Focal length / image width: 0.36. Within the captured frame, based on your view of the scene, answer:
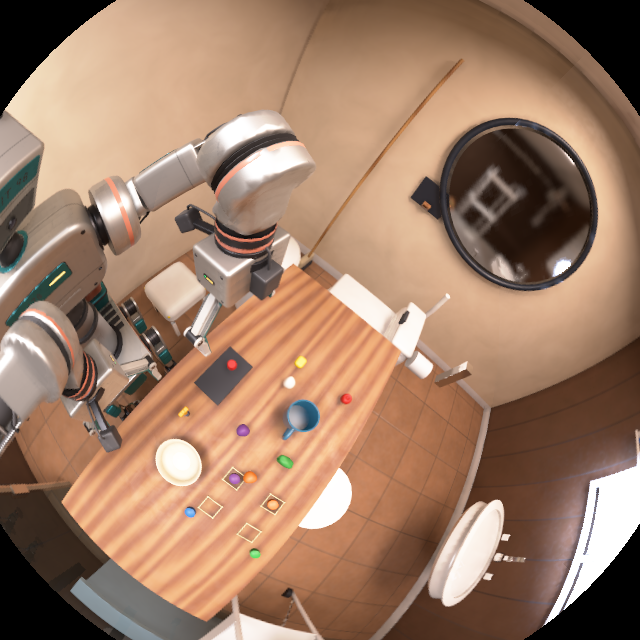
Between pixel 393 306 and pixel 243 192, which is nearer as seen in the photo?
pixel 243 192

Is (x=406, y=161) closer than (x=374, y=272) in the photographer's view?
Yes

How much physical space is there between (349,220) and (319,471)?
1.567 meters

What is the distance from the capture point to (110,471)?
1.055 feet

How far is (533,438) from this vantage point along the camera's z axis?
44.27 inches

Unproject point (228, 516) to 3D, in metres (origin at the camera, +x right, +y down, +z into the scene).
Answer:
(-0.233, 0.501, 0.396)

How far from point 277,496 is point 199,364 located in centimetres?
41.9

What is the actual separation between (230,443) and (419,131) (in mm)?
1647

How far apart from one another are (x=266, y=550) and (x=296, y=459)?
0.971 ft

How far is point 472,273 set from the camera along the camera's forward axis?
128.0 cm

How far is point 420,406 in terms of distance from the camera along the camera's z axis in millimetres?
1692

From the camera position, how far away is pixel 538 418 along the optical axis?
1201mm

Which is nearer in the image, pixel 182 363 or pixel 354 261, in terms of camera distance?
pixel 182 363

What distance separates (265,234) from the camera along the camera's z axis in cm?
20.3

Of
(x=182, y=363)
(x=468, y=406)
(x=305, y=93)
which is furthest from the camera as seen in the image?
(x=468, y=406)

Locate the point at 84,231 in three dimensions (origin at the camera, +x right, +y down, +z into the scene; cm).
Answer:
(-47.5, -17.9, 25.8)

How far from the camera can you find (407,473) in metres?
1.368

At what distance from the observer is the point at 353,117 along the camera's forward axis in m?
1.018

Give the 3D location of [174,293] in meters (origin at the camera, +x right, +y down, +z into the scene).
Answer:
(-0.835, -0.152, 1.123)

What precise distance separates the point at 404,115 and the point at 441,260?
0.973 meters

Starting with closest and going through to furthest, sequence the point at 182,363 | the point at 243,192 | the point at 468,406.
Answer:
the point at 243,192 < the point at 182,363 < the point at 468,406

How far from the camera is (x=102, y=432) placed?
154 millimetres

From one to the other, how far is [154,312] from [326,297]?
50.21 inches
